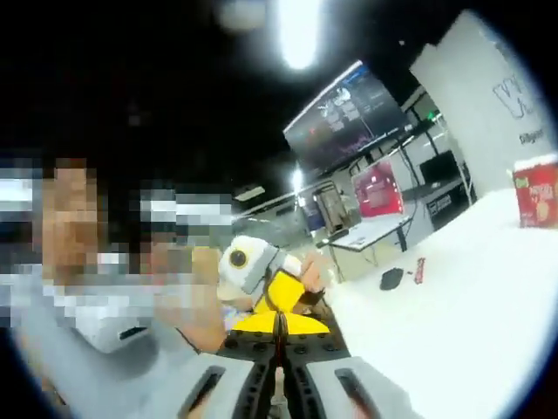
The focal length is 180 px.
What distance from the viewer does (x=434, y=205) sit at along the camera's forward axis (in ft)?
5.42

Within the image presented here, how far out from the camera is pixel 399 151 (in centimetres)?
357.2

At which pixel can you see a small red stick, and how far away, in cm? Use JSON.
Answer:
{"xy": [419, 270], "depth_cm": 40.8}

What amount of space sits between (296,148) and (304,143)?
7.1 centimetres

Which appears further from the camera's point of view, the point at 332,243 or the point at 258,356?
the point at 332,243

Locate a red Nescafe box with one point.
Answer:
(538, 188)

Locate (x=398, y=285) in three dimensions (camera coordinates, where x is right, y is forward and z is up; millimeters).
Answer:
(326, 416, -166)

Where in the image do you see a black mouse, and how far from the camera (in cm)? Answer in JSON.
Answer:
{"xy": [391, 278], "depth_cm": 44.3}

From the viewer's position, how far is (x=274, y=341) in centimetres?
7.5

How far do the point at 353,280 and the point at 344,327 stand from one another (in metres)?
0.27

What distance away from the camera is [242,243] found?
0.830 feet

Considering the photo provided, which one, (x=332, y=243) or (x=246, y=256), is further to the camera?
(x=332, y=243)

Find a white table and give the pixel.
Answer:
(462, 322)

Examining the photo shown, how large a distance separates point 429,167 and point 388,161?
10.712 ft

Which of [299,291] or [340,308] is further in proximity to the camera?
[340,308]

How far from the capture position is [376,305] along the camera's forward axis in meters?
0.39

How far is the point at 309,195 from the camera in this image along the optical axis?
19.685ft

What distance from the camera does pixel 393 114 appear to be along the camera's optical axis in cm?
48.2

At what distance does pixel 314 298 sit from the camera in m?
0.25

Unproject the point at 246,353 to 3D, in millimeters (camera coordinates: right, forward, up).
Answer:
(-14, 64, -54)

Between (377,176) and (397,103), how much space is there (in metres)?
0.33
